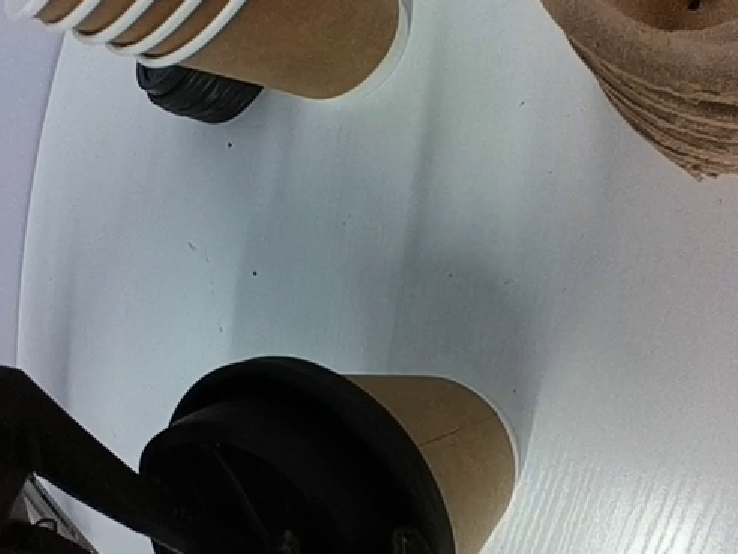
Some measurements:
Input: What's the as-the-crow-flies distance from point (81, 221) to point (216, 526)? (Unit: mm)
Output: 352 mm
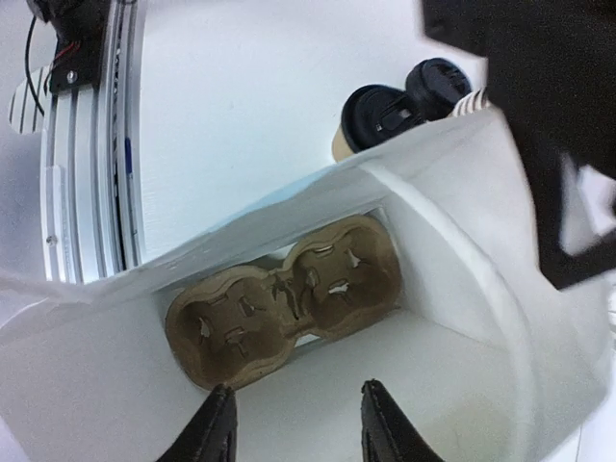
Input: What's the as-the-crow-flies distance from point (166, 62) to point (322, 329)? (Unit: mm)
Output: 359 mm
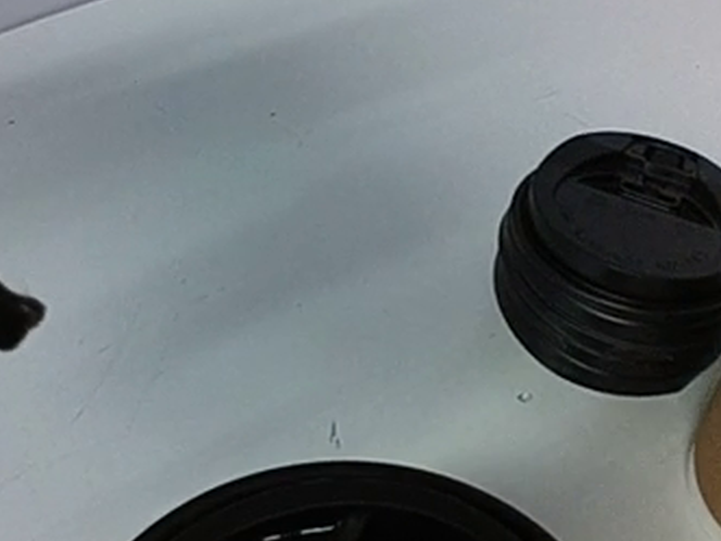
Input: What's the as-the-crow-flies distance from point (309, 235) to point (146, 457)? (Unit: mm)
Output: 105 mm
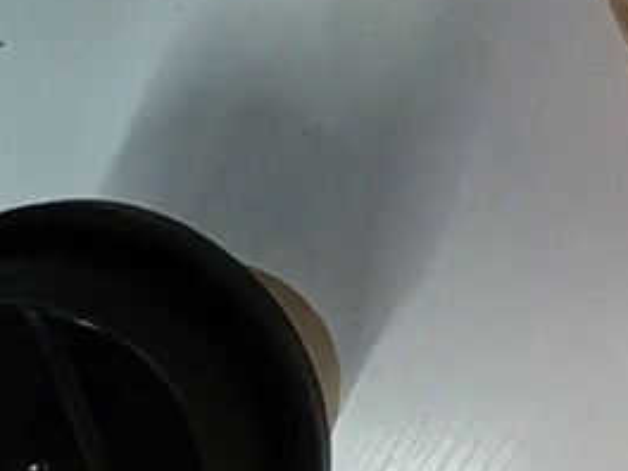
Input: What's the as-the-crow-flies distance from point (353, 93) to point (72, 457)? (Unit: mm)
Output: 129 mm
